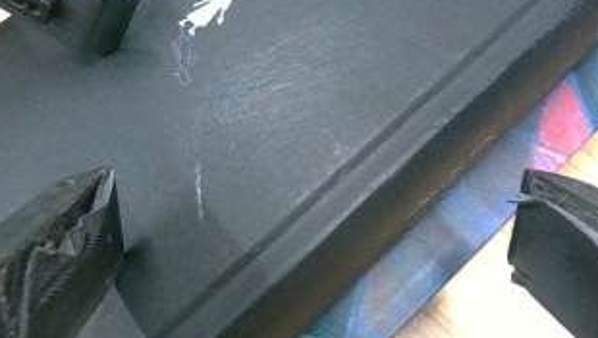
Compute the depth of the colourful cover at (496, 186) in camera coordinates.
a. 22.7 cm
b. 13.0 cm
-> b. 13.0 cm
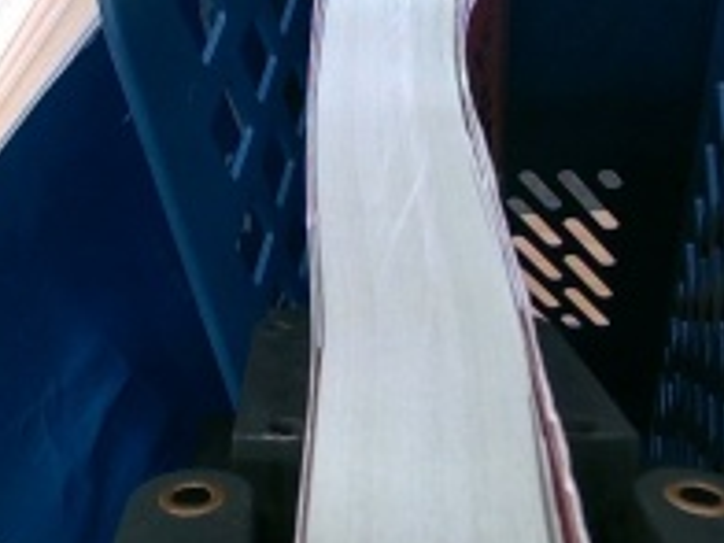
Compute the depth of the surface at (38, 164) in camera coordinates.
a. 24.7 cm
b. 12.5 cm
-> b. 12.5 cm
